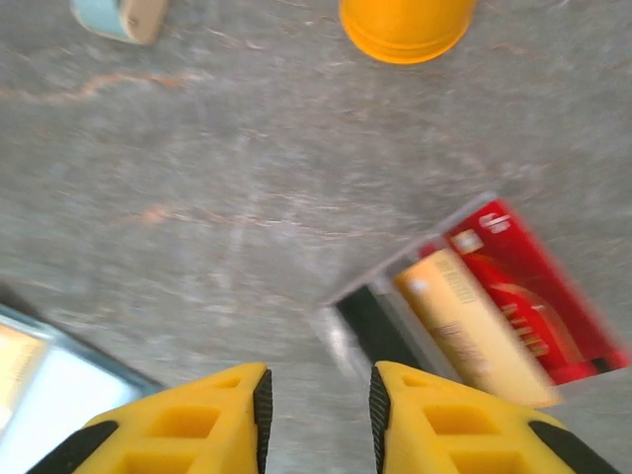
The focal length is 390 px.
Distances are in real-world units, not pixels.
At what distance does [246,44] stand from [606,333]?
28.0 centimetres

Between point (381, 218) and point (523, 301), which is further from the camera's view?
point (381, 218)

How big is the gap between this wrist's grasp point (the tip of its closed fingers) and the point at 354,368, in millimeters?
160

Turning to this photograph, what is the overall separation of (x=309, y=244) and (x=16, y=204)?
21.7 centimetres

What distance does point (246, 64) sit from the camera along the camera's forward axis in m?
0.278

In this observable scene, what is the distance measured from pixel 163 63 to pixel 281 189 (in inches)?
5.23

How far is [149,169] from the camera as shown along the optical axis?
274 millimetres

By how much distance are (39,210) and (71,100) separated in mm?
86

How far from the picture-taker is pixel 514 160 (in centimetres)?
25.3

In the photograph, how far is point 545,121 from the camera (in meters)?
0.255

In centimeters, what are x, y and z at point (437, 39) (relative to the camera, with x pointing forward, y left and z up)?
(24.7, -7.6, 12.5)

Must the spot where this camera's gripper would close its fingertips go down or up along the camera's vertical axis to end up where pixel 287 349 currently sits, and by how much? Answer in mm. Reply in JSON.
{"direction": "down", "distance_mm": 39}

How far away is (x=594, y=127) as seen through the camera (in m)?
0.252

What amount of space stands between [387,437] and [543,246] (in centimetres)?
21.6

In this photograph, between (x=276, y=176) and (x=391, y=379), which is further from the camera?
(x=276, y=176)

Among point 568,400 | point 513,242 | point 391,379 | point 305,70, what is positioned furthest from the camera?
point 305,70

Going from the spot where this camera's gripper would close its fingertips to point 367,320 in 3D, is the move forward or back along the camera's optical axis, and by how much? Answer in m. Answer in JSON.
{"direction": "forward", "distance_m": 0.108}

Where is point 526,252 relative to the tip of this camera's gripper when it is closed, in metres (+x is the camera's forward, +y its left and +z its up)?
(0.088, -0.098, 0.026)

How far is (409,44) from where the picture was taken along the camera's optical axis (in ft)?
0.817

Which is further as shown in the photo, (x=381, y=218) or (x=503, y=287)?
(x=381, y=218)

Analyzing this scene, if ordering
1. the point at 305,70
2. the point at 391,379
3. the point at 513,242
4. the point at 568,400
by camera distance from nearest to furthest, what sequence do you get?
1. the point at 391,379
2. the point at 513,242
3. the point at 568,400
4. the point at 305,70

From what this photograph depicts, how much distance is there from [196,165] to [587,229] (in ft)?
0.862

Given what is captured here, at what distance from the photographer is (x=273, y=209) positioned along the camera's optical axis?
262mm

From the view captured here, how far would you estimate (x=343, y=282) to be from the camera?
0.825ft

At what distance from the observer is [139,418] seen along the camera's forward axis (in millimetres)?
65

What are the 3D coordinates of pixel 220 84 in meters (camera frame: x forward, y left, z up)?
(0.278, 0.072, 0.108)

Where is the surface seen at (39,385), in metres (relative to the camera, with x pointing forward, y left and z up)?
(0.249, 0.183, -0.099)
